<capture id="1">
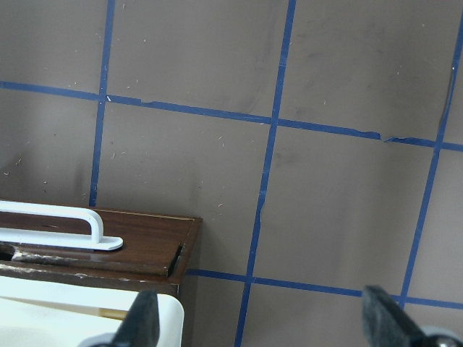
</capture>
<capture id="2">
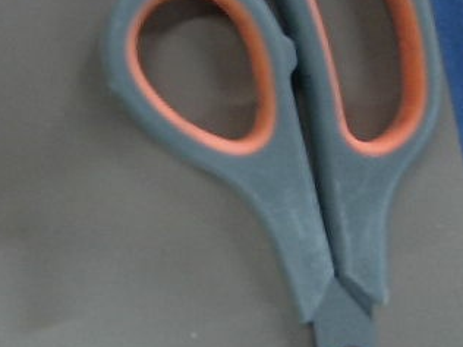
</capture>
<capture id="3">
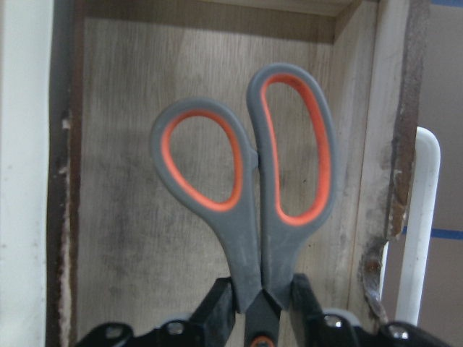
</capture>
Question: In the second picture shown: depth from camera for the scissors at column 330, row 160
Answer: 6.4 inches

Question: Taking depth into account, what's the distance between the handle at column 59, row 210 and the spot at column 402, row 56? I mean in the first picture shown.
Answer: 18.8 inches

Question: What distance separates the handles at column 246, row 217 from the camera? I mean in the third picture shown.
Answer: 5.3 inches

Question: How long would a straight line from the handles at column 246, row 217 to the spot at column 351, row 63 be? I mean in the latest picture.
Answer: 4.9 inches

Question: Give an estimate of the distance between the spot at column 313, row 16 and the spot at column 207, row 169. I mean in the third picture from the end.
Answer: 10.0 inches

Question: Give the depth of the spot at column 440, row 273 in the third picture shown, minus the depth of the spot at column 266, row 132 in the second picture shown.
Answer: 7.9 inches

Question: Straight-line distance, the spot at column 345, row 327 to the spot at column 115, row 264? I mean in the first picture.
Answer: 14.8 inches

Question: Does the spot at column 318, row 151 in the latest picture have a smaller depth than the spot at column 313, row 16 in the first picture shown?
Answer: yes

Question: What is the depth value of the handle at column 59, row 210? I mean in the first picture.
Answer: 14.4 inches

